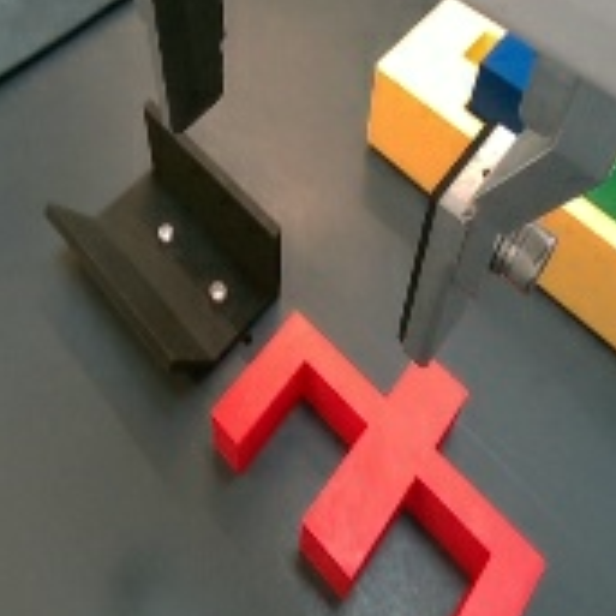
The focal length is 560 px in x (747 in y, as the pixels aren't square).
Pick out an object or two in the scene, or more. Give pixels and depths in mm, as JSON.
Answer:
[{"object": "fixture", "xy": [171, 268], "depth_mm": 354}, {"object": "bolt", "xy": [524, 257], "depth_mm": 117}, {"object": "board", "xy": [592, 286], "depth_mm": 343}]

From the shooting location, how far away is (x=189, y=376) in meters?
0.328

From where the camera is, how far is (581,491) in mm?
314

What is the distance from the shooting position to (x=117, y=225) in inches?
14.45

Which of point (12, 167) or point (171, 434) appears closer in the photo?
point (171, 434)

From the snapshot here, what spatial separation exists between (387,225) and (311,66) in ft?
0.447

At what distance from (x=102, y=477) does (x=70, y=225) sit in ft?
0.379

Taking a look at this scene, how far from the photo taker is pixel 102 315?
0.343 m

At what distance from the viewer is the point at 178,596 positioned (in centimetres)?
27.4

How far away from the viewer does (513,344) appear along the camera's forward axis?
1.159 feet

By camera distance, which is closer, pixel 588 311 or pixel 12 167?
pixel 588 311

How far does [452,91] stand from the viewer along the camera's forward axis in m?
0.371

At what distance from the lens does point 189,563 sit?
0.281 metres

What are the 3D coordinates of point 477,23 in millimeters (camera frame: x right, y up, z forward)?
(119, 151, 406)

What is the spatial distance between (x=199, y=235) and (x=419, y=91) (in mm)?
158

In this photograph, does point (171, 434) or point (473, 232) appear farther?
point (171, 434)

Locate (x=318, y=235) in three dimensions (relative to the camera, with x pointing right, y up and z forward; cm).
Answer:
(0.7, 3.6, 38.2)

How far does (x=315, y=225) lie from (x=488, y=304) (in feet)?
0.388
